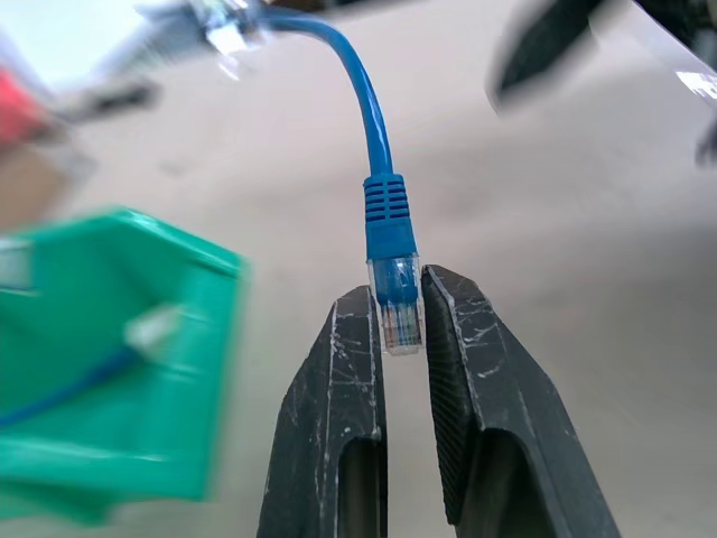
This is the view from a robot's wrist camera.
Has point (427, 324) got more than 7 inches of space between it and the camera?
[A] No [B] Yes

[A] No

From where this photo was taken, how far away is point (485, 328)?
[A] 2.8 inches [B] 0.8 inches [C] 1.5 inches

[A] 2.8 inches

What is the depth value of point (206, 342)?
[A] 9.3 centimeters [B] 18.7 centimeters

[B] 18.7 centimeters

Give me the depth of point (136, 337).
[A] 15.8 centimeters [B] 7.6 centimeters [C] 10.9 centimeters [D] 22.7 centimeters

[D] 22.7 centimeters

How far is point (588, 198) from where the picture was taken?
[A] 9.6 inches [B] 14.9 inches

[A] 9.6 inches

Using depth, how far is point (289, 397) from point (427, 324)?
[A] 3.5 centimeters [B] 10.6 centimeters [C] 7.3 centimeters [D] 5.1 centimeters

[A] 3.5 centimeters

